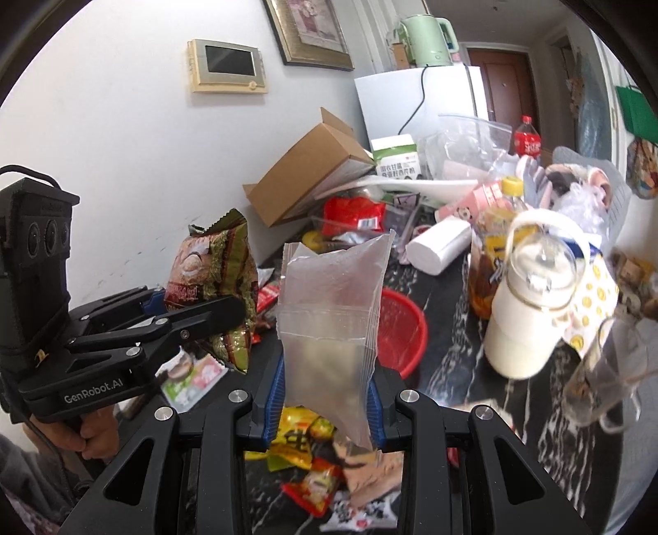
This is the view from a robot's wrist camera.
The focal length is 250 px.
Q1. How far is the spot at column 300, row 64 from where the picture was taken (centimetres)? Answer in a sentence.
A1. The camera is separated from the spot at column 300, row 64 by 61.1 centimetres.

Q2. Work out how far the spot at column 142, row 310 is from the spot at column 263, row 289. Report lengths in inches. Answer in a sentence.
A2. A straight line from the spot at column 142, row 310 to the spot at column 263, row 289 would be 14.3 inches long.

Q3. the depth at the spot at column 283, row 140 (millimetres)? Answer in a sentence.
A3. Relative to the camera, the spot at column 283, row 140 sits at a depth of 643 millimetres.

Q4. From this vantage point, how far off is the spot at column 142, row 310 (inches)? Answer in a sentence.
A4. Relative to the camera, the spot at column 142, row 310 sits at a depth of 5.7 inches.

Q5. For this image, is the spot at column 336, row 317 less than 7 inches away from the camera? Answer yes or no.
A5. yes

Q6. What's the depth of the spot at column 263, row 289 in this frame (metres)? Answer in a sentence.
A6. The distance between the lens and the spot at column 263, row 289 is 0.508 metres.

